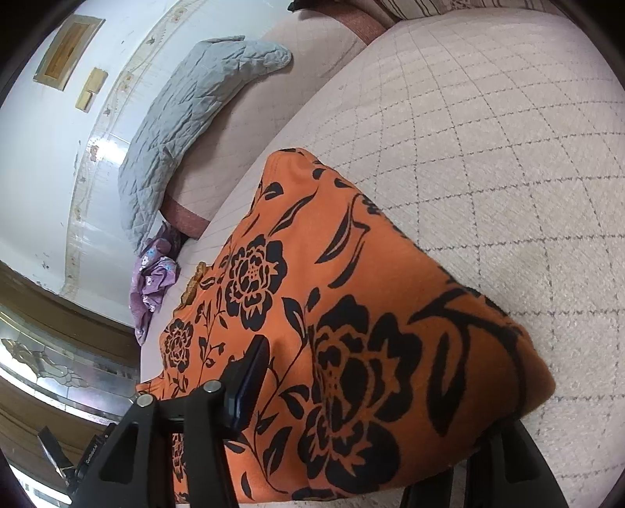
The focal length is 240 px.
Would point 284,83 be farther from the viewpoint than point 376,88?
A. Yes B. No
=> A.
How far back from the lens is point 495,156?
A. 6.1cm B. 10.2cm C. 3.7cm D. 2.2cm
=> B.
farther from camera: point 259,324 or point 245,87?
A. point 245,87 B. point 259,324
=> A.
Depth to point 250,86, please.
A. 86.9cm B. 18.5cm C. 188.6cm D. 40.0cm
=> D.
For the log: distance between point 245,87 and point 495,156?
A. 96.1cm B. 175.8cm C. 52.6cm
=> C.
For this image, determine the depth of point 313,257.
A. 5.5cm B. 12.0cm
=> B.
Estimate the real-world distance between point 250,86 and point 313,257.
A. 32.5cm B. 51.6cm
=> B.
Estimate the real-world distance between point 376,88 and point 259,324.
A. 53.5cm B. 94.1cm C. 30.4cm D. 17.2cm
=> C.
